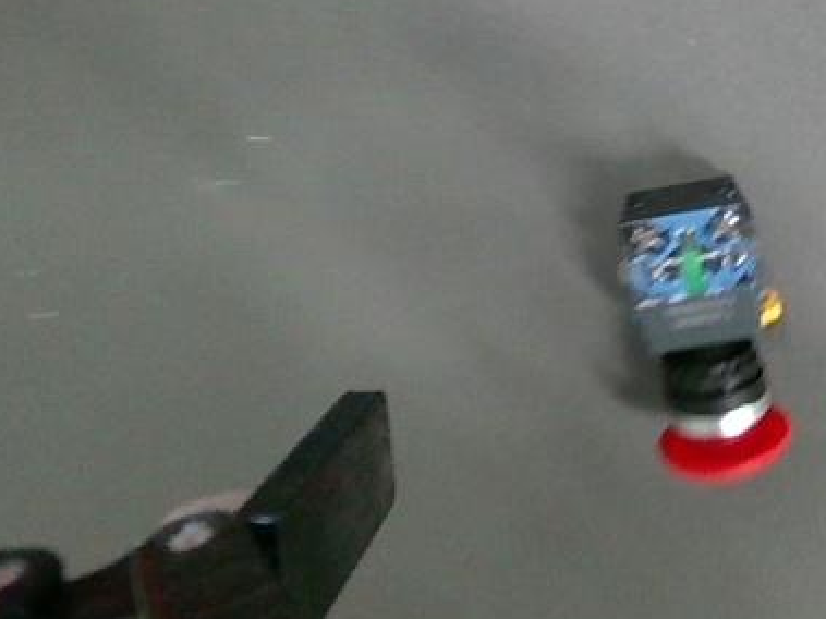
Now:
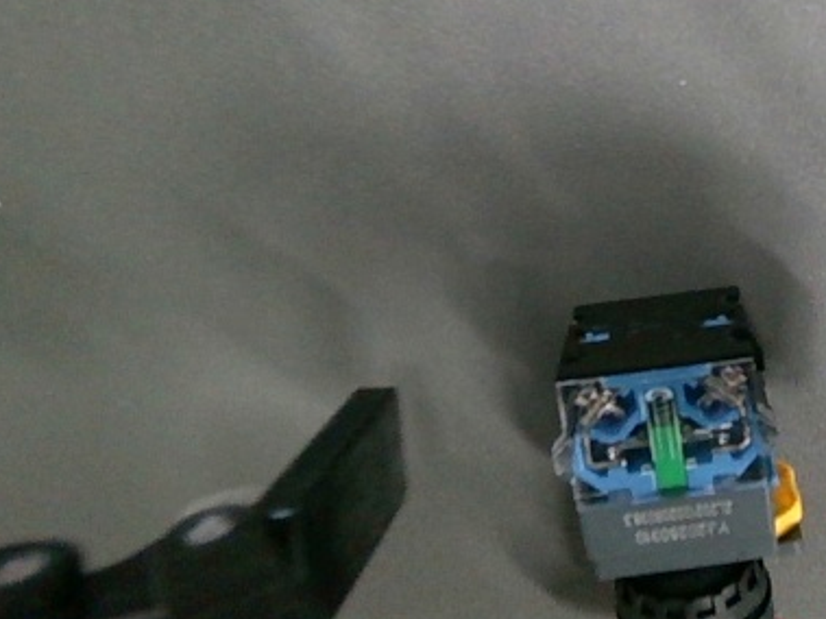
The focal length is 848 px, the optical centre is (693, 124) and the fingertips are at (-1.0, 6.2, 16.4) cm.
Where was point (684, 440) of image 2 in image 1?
[702, 259]
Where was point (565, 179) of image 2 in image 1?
[616, 104]
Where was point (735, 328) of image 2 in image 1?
[734, 194]
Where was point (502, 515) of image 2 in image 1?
[581, 340]
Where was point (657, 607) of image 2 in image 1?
[689, 370]
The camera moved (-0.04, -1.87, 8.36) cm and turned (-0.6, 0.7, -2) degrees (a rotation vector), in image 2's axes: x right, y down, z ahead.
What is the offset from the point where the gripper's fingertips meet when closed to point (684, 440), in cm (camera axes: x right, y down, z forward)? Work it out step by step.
Same point in image 1: (702, 259)
Lens distortion: small
With the camera's turn undone = (702, 259) rotated by (0.6, -0.7, 2) degrees = (687, 250)
Parallax in y = 250 − 440 = -190 px
Pixels from centre = 250 − 124 = 126 px
Depth = (focal length × move down − pixels from centre × move ahead) ÷ parallax = (848 × (-1.87) − 126 × 8.36) ÷ (-190) = (-1585.76 − 1053.36) ÷ (-190) = -2639.12 ÷ (-190) = 13.9 cm
Right of the camera = (x − centre x) × depth ÷ focal length = (684 − 693) × 13.9 ÷ 848 = -0.1 cm
Down from the camera = (y − centre y) × depth ÷ focal length = (440 − 124) × 13.9 ÷ 848 = 5.2 cm
Offset = (right, down, depth) − fingertips = (-0.1, 5.2, 13.9) − (-1.0, 6.2, 16.4) = (0.9, -1.0, -2.5) cm
If I closed now, would that point be between the fingertips? maybe
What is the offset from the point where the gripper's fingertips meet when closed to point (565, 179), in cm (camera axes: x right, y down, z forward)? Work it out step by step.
Same point in image 1: (616, 104)
Lens distortion: small
With the camera's turn undone = (616, 104) rotated by (0.6, -0.7, 2) degrees = (606, 92)
Parallax in y = 92 − 179 = -87 px
Pixels from centre = 92 − 124 = -32 px
Depth = (focal length × move down − pixels from centre × move ahead) ÷ parallax = (848 × (-1.87) − (-32) × 8.36) ÷ (-87) = (-1585.76 − (-267.52)) ÷ (-87) = -1318.24 ÷ (-87) = 15.2 cm
Right of the camera = (x − centre x) × depth ÷ focal length = (565 − 693) × 15.2 ÷ 848 = -2.3 cm
Down from the camera = (y − centre y) × depth ÷ focal length = (179 − 124) × 15.2 ÷ 848 = 1.0 cm
Offset = (right, down, depth) − fingertips = (-2.3, 1.0, 15.2) − (-1.0, 6.2, 16.4) = (-1.3, -5.2, -1.2) cm
If I closed now, would that point be between the fingertips? no
